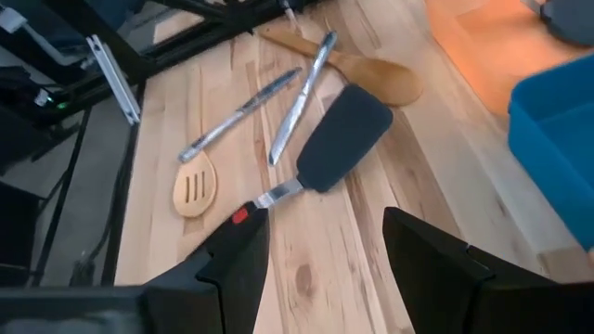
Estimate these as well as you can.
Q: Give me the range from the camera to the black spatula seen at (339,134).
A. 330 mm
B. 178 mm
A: A.
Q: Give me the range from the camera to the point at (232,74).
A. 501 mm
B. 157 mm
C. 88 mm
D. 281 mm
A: A.
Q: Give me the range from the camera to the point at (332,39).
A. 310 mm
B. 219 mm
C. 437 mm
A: C.
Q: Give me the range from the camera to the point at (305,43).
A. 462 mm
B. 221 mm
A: A.
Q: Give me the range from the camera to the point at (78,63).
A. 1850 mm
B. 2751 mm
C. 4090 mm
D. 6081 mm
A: A.
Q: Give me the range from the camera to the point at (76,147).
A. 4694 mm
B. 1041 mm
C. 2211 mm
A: C.
